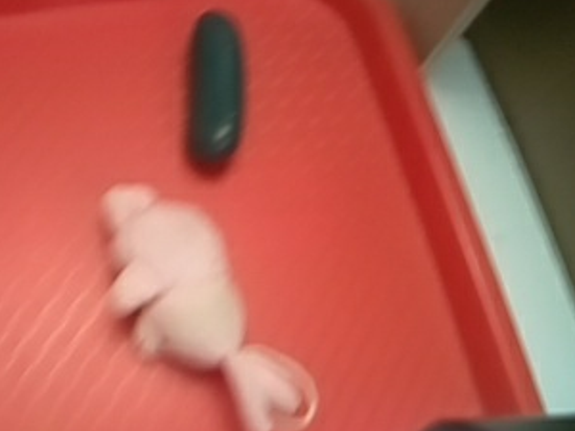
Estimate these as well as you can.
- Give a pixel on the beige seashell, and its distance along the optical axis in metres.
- Not in frame.
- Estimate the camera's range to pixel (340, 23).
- About 0.329m.
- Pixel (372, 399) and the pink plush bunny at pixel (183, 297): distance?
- About 0.092m.
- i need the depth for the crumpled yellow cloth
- No crumpled yellow cloth visible.
